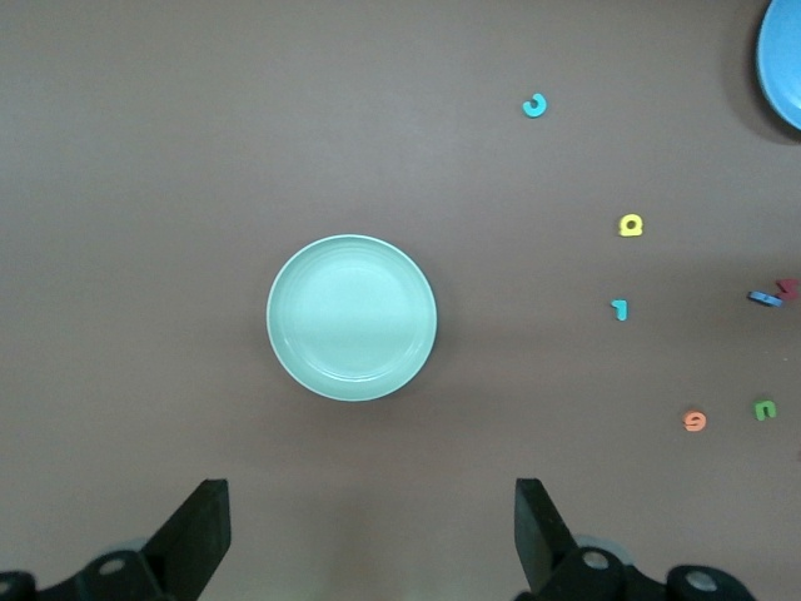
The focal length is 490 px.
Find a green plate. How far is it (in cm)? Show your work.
Pixel: (352, 307)
Opposite edges: (267, 317), (436, 317)
Size in the image = 436 - 267 = 169 px
Actual size ~ 19.7 cm
Depth = focal length * actual size / size in the image = 490 * 19.7 / 169 = 57.1 cm
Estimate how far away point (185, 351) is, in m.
0.597
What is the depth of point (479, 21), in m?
0.529
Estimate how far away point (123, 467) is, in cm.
62.4
